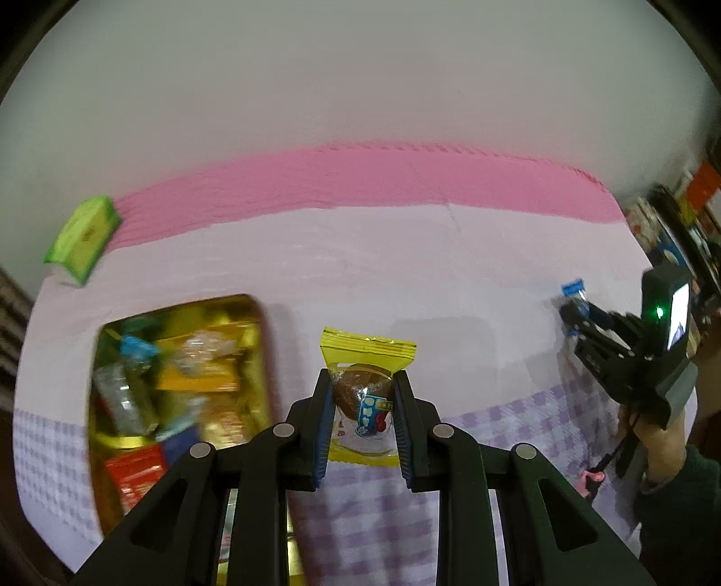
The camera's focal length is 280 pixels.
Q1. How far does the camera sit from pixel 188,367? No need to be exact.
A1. Looks like 18 cm.

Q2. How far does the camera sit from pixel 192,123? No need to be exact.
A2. Looks like 30 cm.

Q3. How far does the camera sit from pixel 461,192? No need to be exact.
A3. Looks like 35 cm.

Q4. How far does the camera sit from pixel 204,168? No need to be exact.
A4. Looks like 37 cm.

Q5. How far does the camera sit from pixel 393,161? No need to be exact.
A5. Looks like 38 cm.

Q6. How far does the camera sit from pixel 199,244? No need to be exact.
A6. Looks like 29 cm.

